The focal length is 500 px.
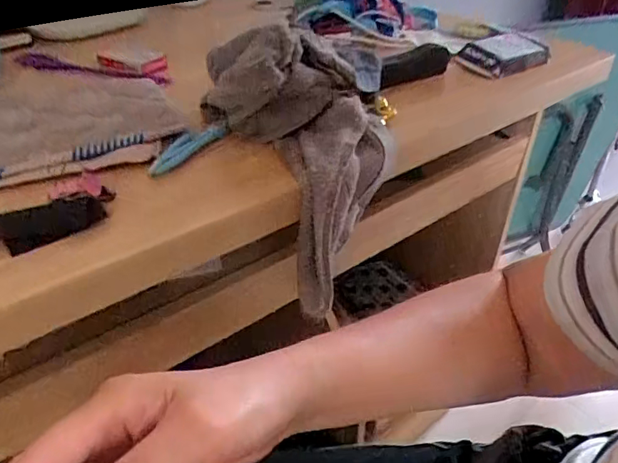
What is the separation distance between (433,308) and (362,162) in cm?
12.3

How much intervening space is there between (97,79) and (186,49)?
37.9cm

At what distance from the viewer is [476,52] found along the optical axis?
1.791 feet

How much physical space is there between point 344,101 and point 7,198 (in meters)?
0.26

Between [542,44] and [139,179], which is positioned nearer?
[139,179]

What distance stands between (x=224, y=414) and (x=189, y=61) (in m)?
0.77

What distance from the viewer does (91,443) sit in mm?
186

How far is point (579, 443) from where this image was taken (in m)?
0.47

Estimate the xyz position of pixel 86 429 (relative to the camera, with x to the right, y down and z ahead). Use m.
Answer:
(-0.084, 0.074, 0.188)

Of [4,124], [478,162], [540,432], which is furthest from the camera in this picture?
[478,162]

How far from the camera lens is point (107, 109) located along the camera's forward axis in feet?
1.43

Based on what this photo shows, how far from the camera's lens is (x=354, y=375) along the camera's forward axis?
27.0 cm

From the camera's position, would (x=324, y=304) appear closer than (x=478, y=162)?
Yes

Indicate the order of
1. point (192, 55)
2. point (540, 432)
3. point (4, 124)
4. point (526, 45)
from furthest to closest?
point (192, 55) > point (526, 45) > point (540, 432) > point (4, 124)

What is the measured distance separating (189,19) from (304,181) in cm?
46.6

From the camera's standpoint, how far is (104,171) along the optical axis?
362 mm

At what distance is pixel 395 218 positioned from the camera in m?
0.55

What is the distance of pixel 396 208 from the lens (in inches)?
21.36

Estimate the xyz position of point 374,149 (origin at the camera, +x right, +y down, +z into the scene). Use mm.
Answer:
(53, -66, 403)

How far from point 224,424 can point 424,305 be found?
0.585 ft

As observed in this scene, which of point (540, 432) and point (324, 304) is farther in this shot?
point (540, 432)

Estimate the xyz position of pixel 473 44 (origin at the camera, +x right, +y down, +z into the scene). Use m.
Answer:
(0.184, -0.210, 0.559)

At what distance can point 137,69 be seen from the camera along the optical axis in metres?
0.54
